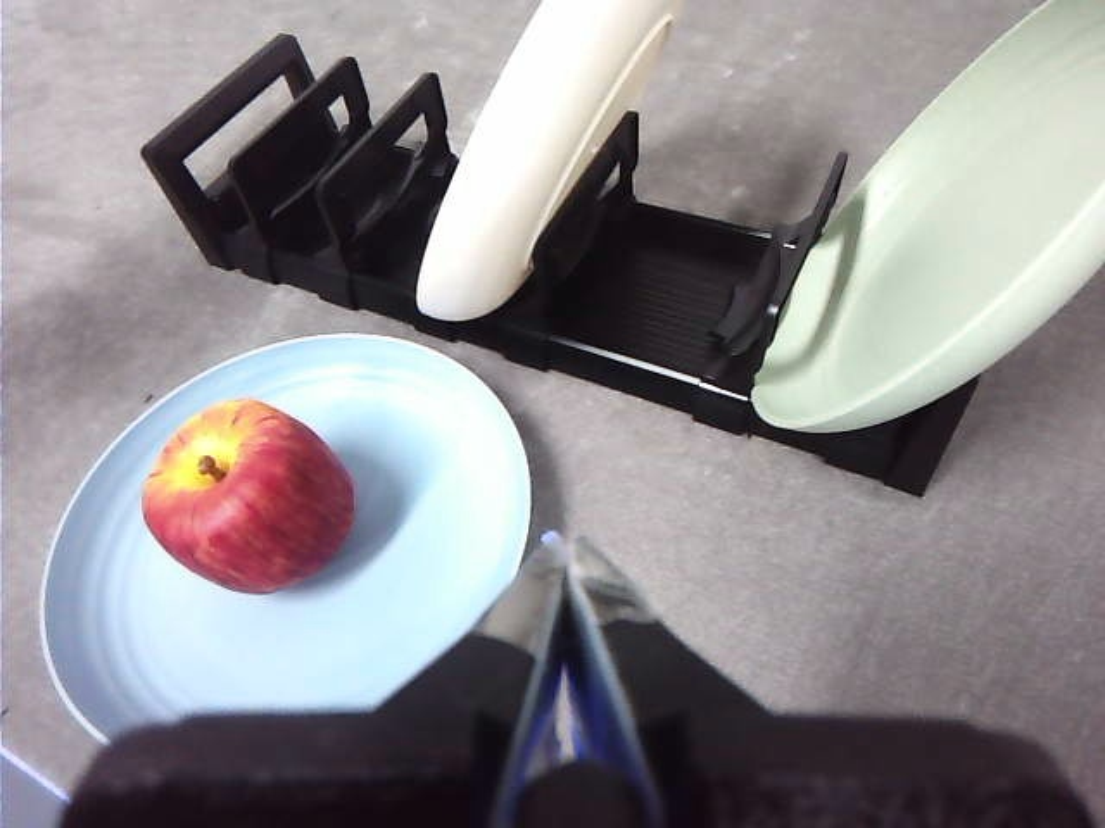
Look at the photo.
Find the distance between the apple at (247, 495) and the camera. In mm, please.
278 mm
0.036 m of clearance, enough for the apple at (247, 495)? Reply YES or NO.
NO
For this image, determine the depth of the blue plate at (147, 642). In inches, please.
12.3 in
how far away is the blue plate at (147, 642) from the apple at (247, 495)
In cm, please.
9.0 cm
